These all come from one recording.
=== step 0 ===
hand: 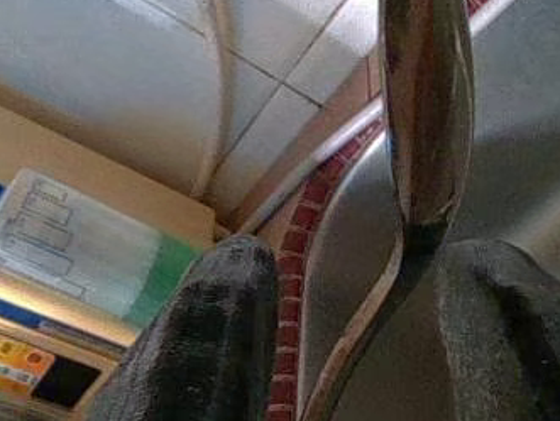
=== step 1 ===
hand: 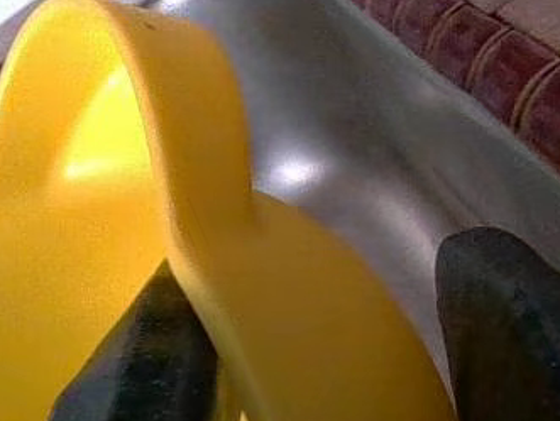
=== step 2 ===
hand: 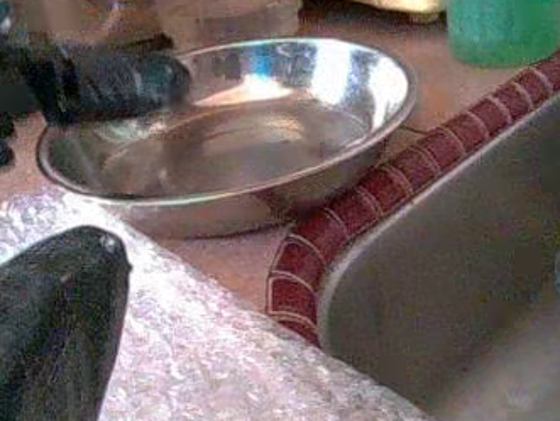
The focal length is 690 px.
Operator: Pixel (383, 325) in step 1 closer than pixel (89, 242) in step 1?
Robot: Yes
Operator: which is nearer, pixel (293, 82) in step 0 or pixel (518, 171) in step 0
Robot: Pixel (518, 171) in step 0
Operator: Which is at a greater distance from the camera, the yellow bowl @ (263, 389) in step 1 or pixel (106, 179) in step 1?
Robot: Pixel (106, 179) in step 1
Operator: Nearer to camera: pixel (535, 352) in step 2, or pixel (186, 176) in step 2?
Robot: Pixel (186, 176) in step 2
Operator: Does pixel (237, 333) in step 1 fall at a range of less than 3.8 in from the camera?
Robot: Yes
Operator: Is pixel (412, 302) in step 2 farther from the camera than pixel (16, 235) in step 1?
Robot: Yes
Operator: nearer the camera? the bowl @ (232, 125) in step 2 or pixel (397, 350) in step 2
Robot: Pixel (397, 350) in step 2
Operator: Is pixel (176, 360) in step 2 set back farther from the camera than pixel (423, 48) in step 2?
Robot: No
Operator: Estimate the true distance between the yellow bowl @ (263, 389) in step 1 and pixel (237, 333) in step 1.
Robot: Around 0.2 in
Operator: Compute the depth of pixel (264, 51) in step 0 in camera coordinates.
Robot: Around 19.1 in
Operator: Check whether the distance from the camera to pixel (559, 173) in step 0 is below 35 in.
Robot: Yes
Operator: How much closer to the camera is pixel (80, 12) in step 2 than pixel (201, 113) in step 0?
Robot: 4.0 in
